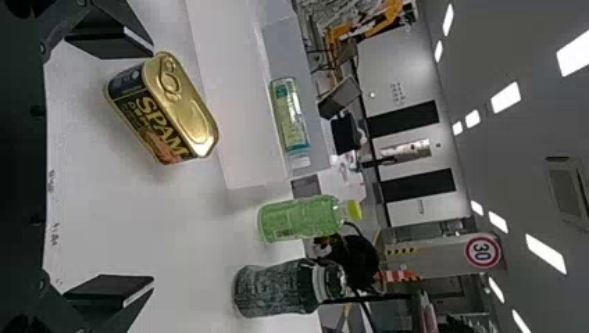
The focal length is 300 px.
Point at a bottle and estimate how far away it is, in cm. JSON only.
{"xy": [310, 218], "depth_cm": 44.2}
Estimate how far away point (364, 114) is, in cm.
908.8
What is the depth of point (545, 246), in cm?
430.3
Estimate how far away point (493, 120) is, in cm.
521.6
